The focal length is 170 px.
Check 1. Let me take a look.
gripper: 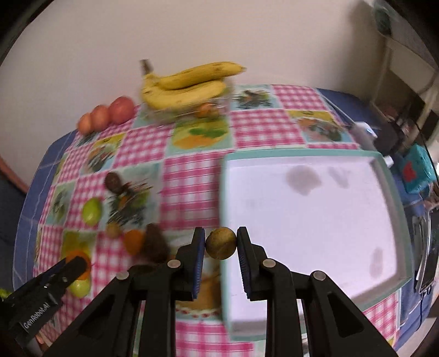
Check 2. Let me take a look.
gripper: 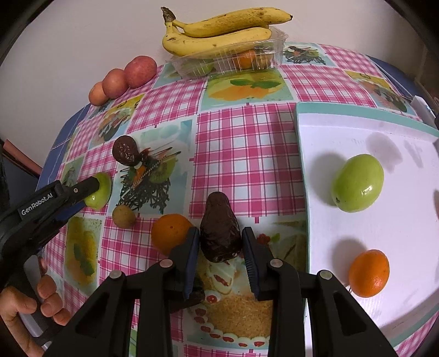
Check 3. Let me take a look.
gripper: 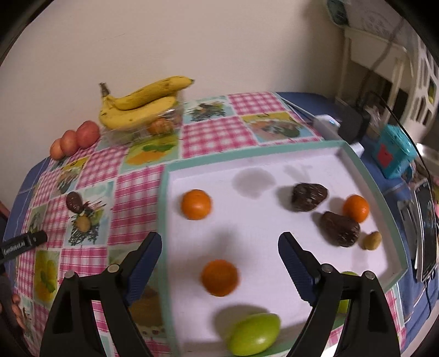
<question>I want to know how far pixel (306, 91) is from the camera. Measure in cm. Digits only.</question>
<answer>41.9</answer>
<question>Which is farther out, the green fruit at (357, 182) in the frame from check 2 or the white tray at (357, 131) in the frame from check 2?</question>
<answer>white tray</answer>
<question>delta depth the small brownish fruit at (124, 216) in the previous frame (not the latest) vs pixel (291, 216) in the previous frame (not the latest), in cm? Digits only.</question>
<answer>2.3</answer>
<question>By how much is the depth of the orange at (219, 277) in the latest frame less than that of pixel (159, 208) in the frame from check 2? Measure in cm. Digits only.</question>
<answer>3.1</answer>
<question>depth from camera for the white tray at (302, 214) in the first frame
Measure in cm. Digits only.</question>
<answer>20.0</answer>
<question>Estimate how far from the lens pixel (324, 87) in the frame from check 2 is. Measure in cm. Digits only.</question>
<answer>16.0</answer>
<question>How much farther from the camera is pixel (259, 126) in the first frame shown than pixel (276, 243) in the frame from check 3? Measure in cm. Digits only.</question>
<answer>12.0</answer>
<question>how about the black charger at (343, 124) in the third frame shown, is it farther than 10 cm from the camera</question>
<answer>Yes.</answer>
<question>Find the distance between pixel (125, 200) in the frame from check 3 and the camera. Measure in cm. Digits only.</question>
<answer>23.0</answer>
